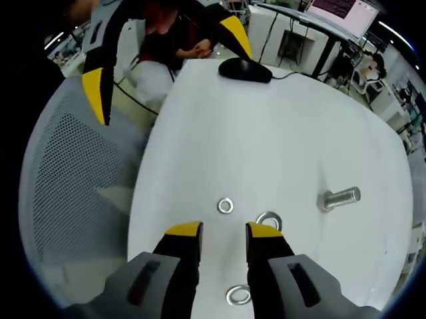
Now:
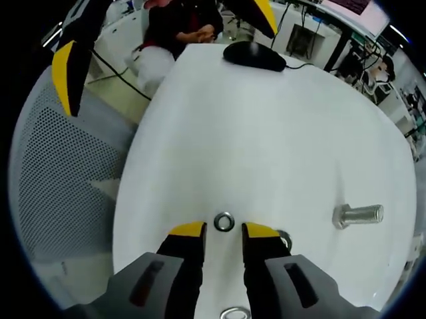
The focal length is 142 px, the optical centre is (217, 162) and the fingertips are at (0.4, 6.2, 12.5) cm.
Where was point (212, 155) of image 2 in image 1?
[212, 158]
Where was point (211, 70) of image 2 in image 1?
[208, 84]
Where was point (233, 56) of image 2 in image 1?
[227, 71]
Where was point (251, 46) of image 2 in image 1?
[242, 63]
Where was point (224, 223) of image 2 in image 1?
[225, 206]
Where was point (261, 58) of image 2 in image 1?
[251, 73]
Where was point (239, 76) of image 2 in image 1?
[232, 89]
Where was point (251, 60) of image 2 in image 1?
[243, 75]
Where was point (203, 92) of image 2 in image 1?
[203, 105]
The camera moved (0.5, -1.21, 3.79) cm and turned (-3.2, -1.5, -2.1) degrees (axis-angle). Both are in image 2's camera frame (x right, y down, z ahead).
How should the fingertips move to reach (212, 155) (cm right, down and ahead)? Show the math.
Same point in image 1: (212, 158)
Lens distortion: small
Without the rotation = (212, 158) rotated by (3.2, 1.5, 2.1) degrees = (216, 150)
Shift in y = 150 - 155 = -5 px, too small to triangulate
Estimated depth ≈ 14.3 cm
Right of the camera = (x - centre x) · depth / focal length = (212 - 217) · 14.3 / 142 = -0.5 cm
Down from the camera = (y - centre y) · depth / focal length = (155 - 162) · 14.3 / 142 = -0.7 cm
From the fingertips = (right, down, depth) - fingertips = (-0.5, -0.7, 14.3) - (0.4, 6.2, 12.5) = (-0.9, -6.9, 1.8) cm
Between the fingers? no
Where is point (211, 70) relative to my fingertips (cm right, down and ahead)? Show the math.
Same point in image 1: (208, 84)
Lens distortion: too large to triangulate
Estimated depth ≈ 18.9 cm
Right of the camera ≈ -1.0 cm
Down from the camera ≈ -14.6 cm
From the fingertips = (right, down, depth) - fingertips = (-1.0, -14.6, 18.9) - (0.4, 6.2, 12.5) = (-1.4, -20.8, 6.4) cm
Between the fingers? no
